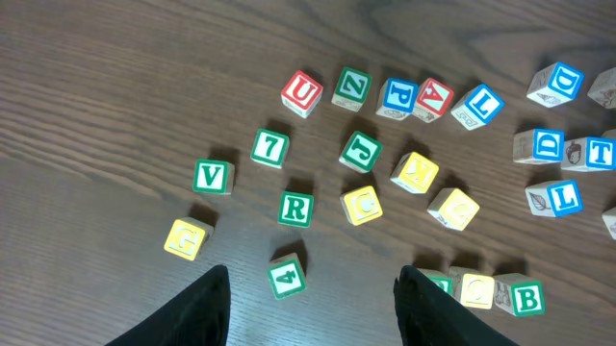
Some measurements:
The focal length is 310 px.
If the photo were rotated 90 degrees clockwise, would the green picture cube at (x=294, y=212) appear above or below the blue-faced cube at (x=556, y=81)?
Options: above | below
above
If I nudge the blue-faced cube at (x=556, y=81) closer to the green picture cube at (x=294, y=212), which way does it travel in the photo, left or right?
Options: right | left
left
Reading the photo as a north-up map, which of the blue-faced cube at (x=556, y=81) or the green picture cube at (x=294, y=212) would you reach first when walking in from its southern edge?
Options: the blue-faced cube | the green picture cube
the green picture cube
